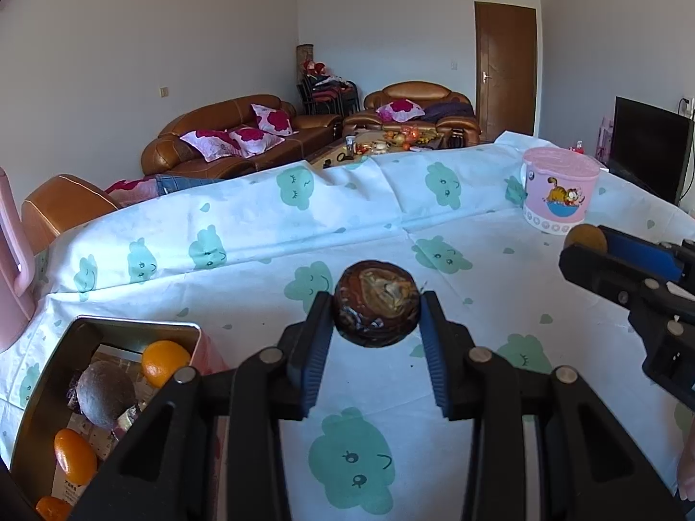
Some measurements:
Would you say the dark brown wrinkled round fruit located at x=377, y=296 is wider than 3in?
Nope

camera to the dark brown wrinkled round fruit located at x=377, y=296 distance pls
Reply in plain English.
4.3in, roughly.

